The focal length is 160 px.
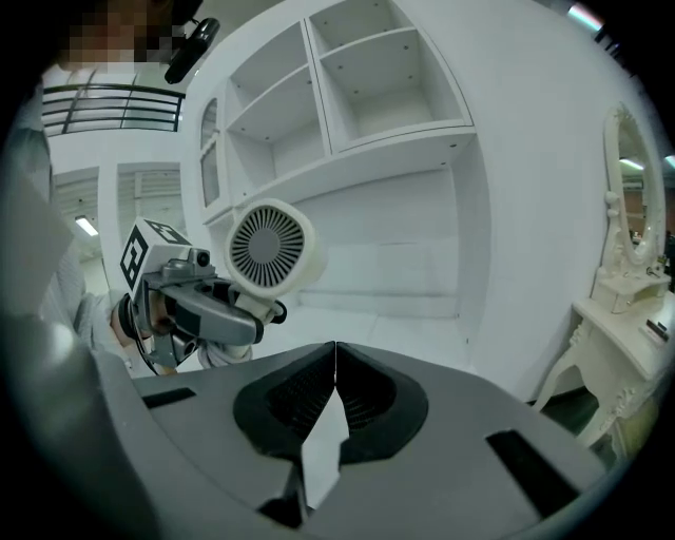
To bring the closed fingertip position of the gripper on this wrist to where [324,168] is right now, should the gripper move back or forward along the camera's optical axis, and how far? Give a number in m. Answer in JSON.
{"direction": "forward", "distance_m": 0.235}

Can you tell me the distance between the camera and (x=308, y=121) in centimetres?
52.3

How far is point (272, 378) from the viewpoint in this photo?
0.061m

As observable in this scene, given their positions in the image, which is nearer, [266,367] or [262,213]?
[266,367]

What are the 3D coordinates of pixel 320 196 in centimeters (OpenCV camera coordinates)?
(-7.0, -28.5, 61.0)

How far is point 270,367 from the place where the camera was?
0.233 feet

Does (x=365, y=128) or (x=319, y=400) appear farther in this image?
(x=365, y=128)

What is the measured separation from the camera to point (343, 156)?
296 millimetres

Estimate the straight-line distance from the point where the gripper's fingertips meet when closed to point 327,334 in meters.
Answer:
0.476

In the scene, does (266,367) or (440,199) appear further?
(440,199)

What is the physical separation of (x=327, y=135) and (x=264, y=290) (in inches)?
14.39

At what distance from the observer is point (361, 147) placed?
0.275m

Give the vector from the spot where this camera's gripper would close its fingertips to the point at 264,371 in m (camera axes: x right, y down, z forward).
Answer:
(-0.029, -0.001, -0.040)

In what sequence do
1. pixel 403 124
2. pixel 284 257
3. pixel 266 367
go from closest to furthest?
pixel 266 367
pixel 284 257
pixel 403 124

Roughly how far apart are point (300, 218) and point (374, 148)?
0.277 metres

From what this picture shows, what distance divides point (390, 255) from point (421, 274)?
0.421 feet

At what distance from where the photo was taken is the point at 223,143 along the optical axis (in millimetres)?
430

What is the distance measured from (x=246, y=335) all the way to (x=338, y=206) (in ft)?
1.862

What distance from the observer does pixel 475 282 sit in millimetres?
313

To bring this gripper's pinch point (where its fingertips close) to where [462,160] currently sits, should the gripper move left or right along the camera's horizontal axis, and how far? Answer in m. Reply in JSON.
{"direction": "right", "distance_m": 0.310}

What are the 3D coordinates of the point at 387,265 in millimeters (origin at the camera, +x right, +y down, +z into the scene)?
(184, -7, 569)

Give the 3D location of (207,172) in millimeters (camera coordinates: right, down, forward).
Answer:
(-591, -431, 539)

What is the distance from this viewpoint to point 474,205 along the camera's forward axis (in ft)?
0.915

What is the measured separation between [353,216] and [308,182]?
21.4 centimetres

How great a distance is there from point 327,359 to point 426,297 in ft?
1.772

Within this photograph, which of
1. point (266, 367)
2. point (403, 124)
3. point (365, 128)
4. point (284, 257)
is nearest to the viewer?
point (266, 367)

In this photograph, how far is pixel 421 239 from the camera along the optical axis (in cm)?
49.6
